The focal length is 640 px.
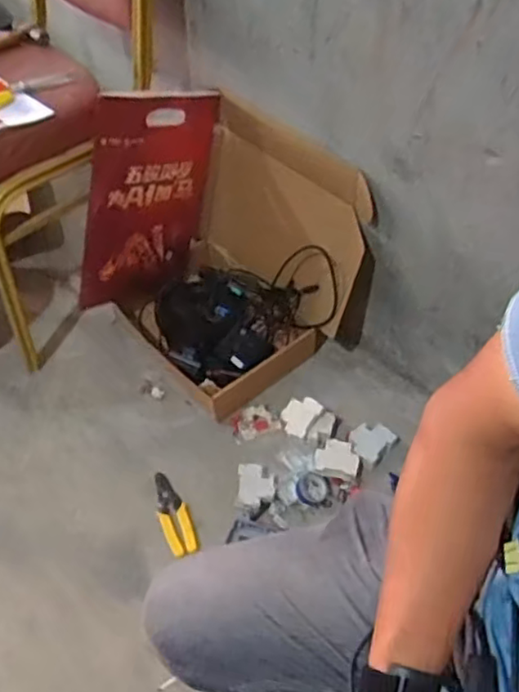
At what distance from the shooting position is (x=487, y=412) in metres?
0.403

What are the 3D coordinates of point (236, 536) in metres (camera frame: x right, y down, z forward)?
(-0.038, 0.320, 1.052)

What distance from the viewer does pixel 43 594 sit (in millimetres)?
1026

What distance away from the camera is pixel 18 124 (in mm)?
1089

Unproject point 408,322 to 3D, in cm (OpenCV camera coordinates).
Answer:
(26.6, -4.1, 113.8)

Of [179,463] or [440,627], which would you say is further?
[179,463]

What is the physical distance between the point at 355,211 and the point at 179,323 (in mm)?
480

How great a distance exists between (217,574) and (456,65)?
2.158 feet

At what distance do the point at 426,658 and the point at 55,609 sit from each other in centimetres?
77.0

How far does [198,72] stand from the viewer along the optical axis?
4.669 feet

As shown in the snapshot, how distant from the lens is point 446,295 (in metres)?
1.077

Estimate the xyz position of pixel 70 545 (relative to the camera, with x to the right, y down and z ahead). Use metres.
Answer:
(-0.325, 0.344, 1.083)

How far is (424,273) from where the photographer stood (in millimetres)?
1067

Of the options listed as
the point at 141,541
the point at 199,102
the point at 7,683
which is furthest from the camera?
the point at 199,102

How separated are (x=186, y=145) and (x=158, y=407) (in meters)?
0.514

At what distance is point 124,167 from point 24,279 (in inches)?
15.20

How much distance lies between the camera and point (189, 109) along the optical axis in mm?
1200

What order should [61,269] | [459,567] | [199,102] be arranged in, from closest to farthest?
[459,567]
[199,102]
[61,269]

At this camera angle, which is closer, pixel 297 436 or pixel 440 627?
pixel 440 627

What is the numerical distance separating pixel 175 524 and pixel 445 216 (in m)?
0.676

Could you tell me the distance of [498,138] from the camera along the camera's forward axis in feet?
2.647

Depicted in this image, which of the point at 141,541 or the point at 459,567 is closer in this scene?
the point at 459,567

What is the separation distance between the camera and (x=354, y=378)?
49.58 inches
